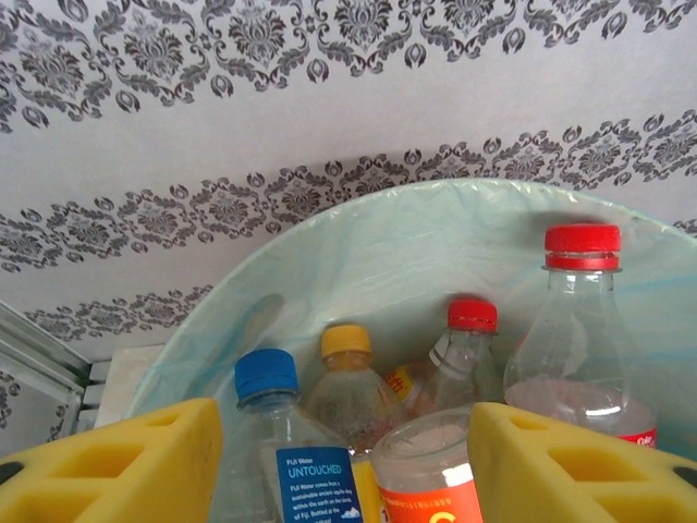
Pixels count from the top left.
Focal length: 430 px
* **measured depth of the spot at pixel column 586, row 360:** 185 mm.
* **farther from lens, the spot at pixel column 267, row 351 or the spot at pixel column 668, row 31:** The spot at pixel column 668, row 31.
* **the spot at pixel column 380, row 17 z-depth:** 238 mm.
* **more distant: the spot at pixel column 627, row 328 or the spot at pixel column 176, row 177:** The spot at pixel column 176, row 177.
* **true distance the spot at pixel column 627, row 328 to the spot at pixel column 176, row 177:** 296 mm.
